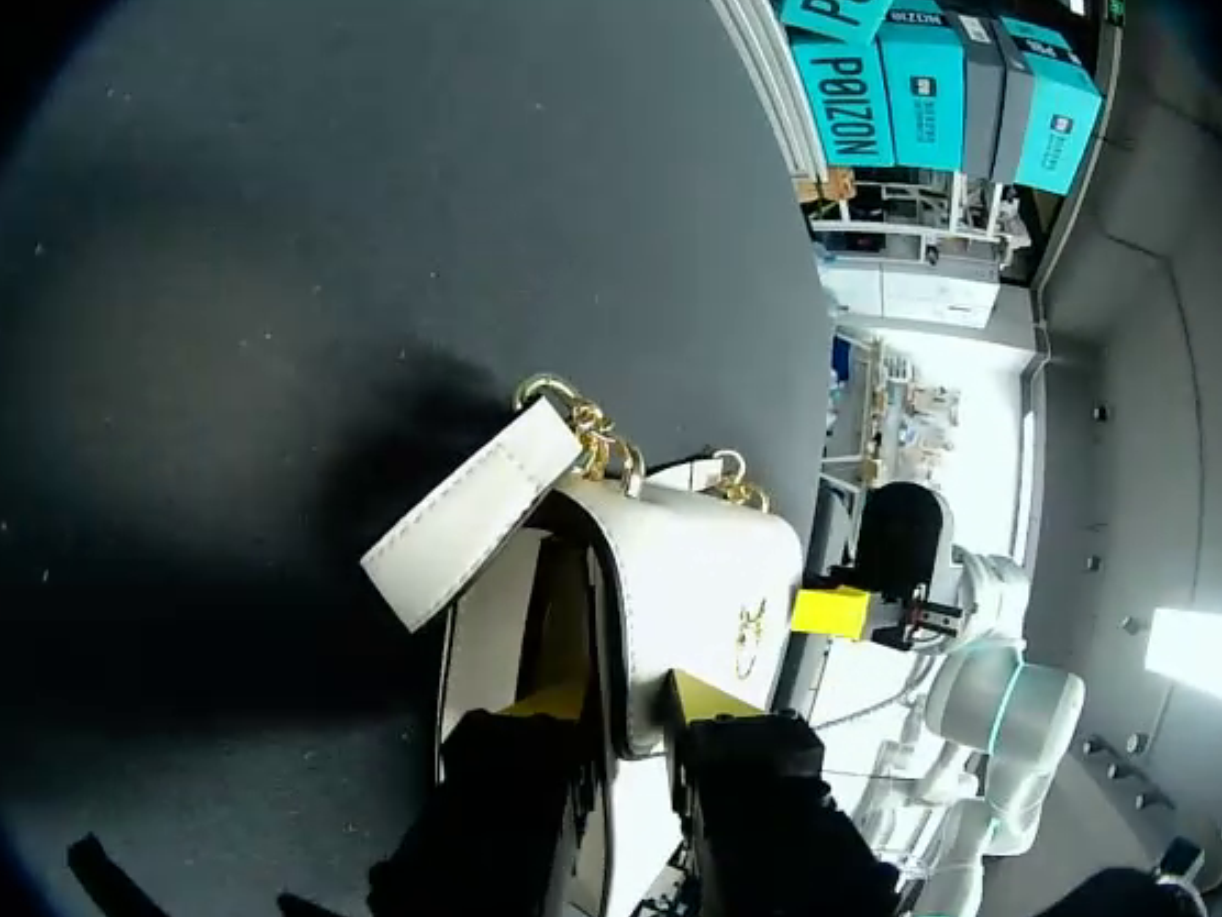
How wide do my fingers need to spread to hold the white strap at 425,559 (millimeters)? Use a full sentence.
The white strap at 425,559 is approximately 16 mm in width.
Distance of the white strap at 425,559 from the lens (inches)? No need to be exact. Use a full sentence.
The white strap at 425,559 is at a depth of 3 in.
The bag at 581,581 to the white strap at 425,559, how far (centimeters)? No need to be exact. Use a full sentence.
Going straight from the bag at 581,581 to the white strap at 425,559 covers 4 cm.
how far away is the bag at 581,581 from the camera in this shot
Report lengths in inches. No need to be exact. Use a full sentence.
The bag at 581,581 sits 4 in from the camera.
